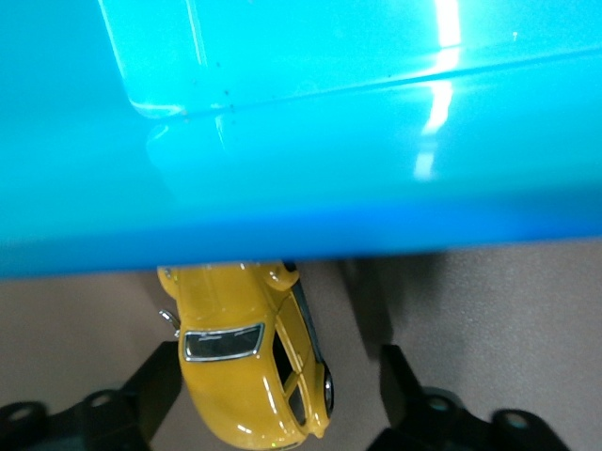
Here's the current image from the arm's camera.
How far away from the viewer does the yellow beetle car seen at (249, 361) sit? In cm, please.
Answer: 12.1
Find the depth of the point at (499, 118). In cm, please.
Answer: 11.2
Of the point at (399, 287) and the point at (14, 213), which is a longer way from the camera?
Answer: point at (399, 287)
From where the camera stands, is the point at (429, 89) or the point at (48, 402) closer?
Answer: point at (429, 89)
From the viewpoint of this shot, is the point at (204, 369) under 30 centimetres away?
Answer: Yes.
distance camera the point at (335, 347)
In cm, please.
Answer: 15.5
